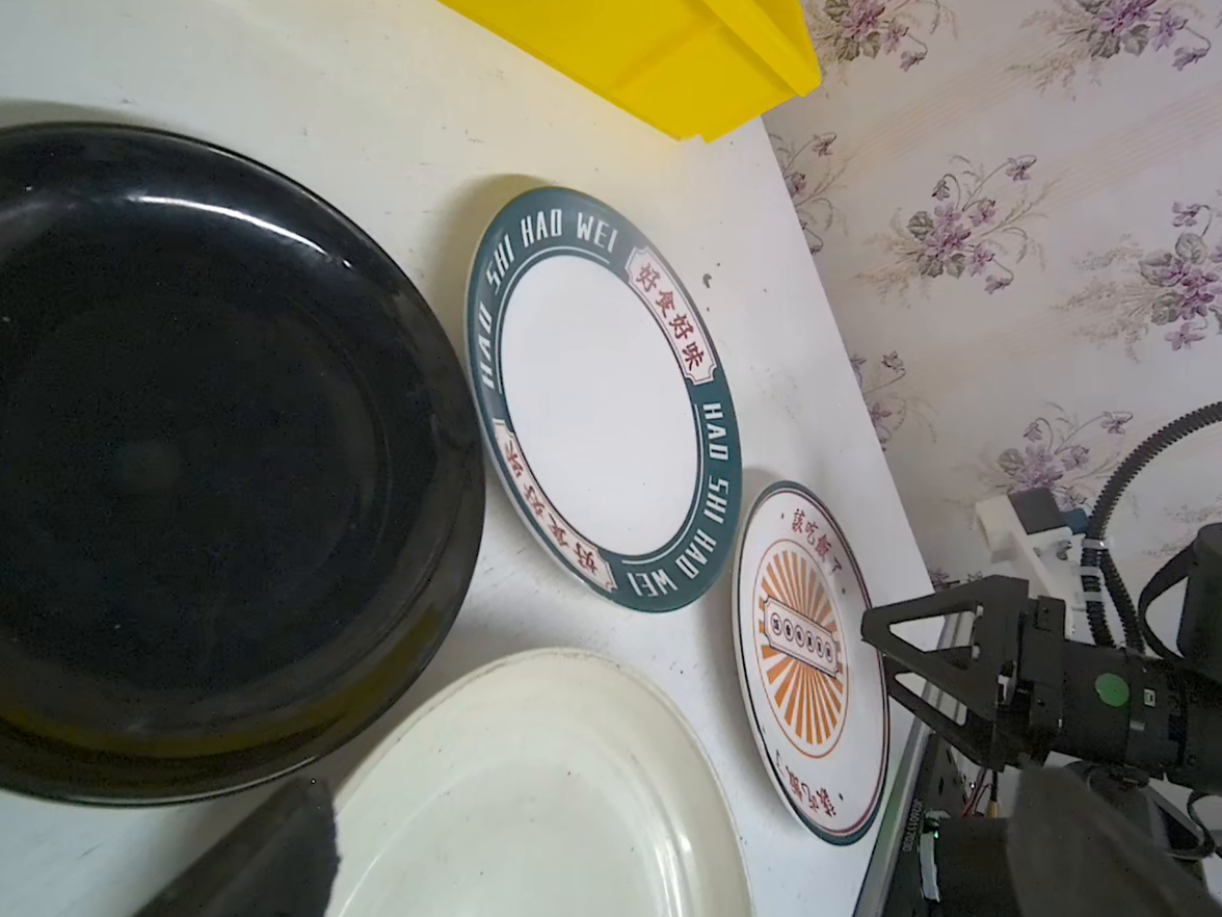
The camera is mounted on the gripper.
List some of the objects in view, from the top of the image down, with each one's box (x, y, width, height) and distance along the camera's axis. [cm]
- white plate with teal rim: [466, 187, 276, 425], 31.6 cm
- white plate with teal rim: [735, 481, 154, 363], 40.5 cm

